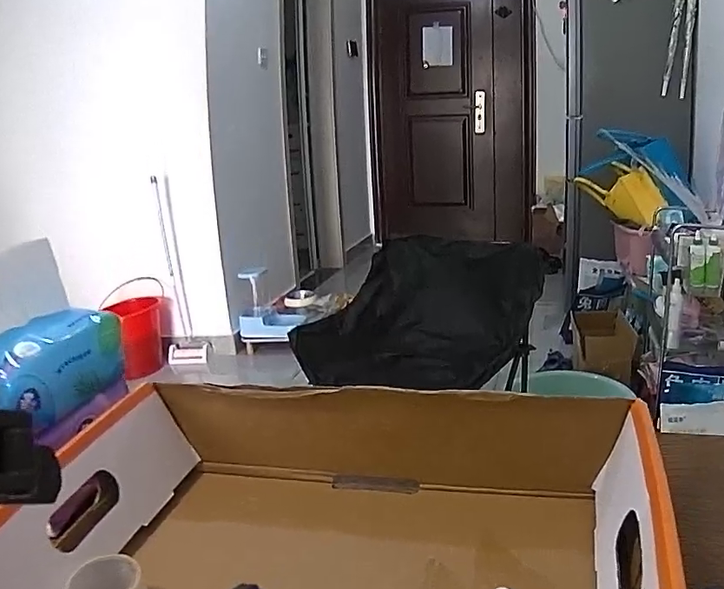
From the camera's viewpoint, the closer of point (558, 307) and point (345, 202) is point (558, 307).
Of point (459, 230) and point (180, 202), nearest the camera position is point (180, 202).
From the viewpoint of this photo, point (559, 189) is 13.4 feet away.
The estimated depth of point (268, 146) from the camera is 10.5 feet.
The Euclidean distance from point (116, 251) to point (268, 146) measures 3.0 feet.
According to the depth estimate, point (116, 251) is 9.4 feet from the camera.
